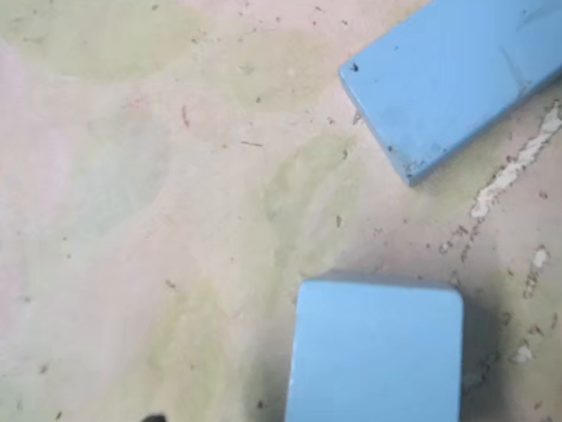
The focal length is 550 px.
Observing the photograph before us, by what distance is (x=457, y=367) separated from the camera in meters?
0.094

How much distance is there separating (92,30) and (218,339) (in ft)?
0.258

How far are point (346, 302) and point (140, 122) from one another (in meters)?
0.071

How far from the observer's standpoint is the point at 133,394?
137 mm

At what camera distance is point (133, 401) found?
137 mm

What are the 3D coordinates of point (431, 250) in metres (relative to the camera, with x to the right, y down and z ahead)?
(0.035, 0.008, 0.124)

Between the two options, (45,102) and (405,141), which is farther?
(45,102)

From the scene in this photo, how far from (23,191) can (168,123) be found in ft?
0.125

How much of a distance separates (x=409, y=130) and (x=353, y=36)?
3.2 cm

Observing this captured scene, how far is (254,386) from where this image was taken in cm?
13.1

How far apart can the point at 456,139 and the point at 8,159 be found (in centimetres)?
10.9

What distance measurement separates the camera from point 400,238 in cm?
12.6

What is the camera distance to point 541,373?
0.118 m

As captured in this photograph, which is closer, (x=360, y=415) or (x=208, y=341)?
(x=360, y=415)

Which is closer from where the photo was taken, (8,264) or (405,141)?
(405,141)

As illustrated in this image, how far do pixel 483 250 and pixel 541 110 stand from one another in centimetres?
3.4

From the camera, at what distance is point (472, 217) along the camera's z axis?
0.123 metres

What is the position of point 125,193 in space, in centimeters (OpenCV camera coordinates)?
(-3.6, -0.5, 14.0)

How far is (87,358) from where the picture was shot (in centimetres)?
14.0

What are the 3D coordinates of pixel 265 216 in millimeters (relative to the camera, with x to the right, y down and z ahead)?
(-3, 1, 133)

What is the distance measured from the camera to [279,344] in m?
0.130
